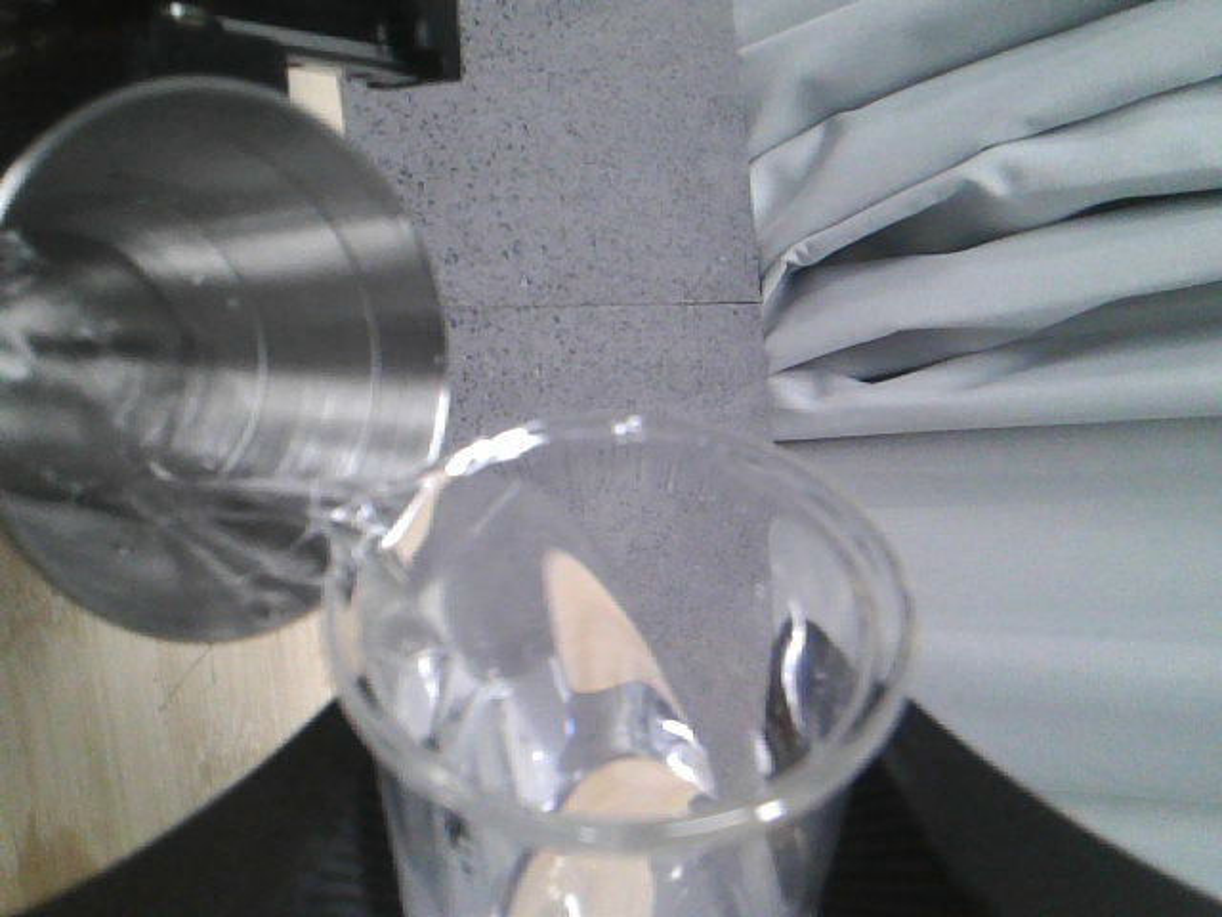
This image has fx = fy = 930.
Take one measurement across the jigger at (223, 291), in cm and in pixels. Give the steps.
Real span ≈ 4.7 cm
Endpoints: (223, 81), (223, 637)
Apparent span = 637 - 81 = 556 px
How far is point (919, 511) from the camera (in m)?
0.57
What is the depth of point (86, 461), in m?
0.10
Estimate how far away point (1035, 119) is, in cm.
45.9
